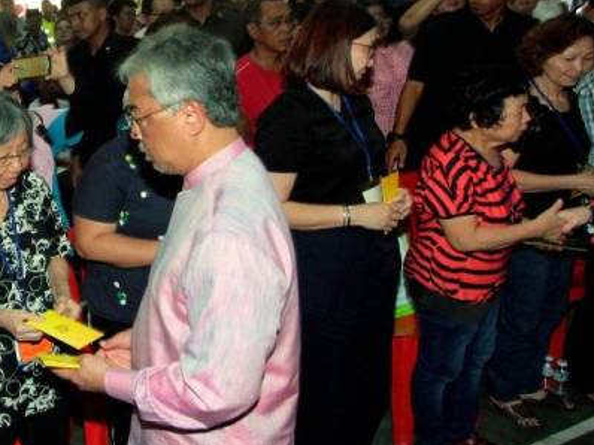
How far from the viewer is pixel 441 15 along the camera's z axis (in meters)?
4.22

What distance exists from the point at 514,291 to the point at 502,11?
158cm

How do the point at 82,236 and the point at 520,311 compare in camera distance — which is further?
the point at 520,311

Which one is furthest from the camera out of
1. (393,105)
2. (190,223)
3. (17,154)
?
(393,105)

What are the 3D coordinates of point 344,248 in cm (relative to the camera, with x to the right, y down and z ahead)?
(15, 8, 262)

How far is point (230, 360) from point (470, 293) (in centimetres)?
154

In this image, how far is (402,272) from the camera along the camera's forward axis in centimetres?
312

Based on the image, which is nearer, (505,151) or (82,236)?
(82,236)

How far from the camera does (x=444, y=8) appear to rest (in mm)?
5835

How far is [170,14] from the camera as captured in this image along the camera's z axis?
4.16 m

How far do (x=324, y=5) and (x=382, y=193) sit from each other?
2.01 ft

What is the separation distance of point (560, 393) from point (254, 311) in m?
2.65

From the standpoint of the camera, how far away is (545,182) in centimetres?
316

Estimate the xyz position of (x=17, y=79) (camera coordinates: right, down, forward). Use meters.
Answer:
(-1.11, -0.57, 3.34)

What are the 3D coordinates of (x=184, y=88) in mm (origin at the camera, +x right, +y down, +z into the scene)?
(-214, -254, 1582)

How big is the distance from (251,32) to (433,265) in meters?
1.70

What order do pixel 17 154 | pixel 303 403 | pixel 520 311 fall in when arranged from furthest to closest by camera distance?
pixel 520 311 → pixel 303 403 → pixel 17 154

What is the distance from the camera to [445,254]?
2.86 m

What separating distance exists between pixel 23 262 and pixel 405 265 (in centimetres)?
136

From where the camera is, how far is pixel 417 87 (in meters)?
4.21

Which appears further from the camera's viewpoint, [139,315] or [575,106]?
[575,106]

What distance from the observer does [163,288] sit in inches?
63.9

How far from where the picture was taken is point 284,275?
158cm
